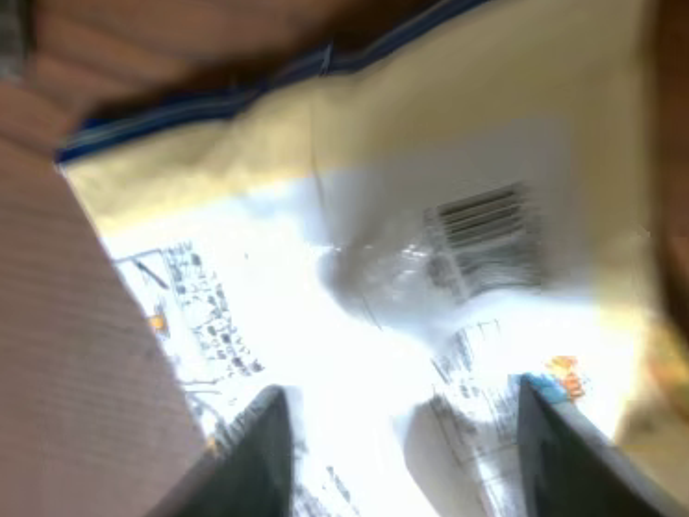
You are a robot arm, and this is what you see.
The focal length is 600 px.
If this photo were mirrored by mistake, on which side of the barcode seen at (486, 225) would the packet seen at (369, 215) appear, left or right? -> right
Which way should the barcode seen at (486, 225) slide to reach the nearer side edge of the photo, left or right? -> right
